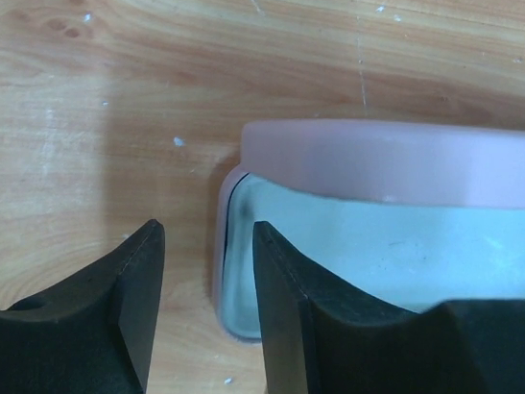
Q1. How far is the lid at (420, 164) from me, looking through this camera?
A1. 3 inches

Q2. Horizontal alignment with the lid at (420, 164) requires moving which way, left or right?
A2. right

